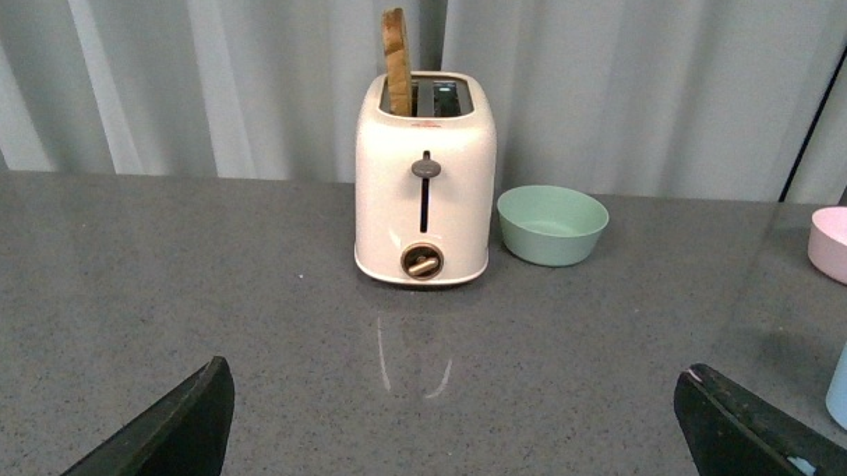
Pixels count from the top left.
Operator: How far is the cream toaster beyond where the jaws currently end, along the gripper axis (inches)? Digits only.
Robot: 14.0
